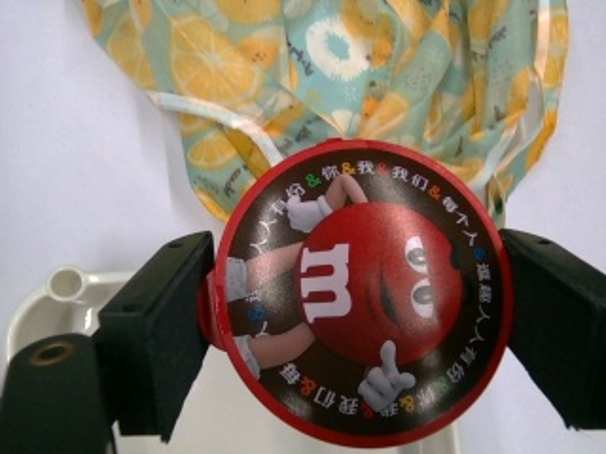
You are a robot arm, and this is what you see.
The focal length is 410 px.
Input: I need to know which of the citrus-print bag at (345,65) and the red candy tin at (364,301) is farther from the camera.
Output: The farther one is the citrus-print bag.
